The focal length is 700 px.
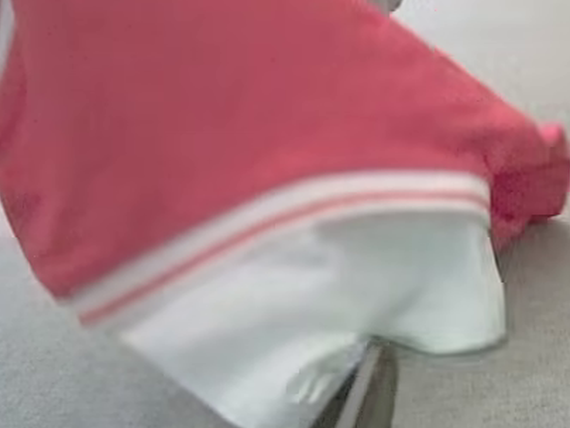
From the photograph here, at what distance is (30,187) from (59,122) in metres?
0.024

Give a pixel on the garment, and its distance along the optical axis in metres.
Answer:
[215,92], 0.272 metres

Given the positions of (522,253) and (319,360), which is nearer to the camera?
(319,360)

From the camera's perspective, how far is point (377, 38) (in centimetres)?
28.2

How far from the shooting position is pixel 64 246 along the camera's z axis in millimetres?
272

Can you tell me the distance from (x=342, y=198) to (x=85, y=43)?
94mm

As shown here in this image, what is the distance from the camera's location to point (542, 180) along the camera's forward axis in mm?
316

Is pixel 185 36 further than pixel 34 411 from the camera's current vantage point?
No

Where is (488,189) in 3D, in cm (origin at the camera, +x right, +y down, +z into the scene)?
(8.6, -1.2, 29.8)

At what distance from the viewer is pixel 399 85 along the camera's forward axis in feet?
0.922

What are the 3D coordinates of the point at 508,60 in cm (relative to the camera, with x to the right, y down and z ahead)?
(25.2, -18.3, 79.9)

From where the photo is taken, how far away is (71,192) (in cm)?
26.9

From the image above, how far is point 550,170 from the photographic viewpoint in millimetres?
314

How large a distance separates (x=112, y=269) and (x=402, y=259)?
0.101 meters

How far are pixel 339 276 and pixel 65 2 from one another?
0.400 ft

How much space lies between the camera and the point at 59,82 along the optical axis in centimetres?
26.4

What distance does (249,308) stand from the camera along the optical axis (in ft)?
0.867

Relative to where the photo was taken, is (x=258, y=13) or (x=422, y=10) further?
(x=422, y=10)
